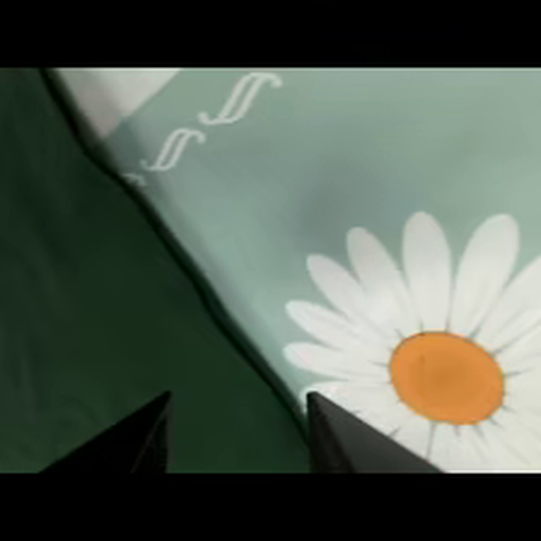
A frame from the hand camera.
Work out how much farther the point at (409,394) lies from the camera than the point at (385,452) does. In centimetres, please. 7.7 centimetres
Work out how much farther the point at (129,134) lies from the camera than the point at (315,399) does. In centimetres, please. 3.8 centimetres
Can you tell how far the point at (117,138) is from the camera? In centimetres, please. 22.8 centimetres
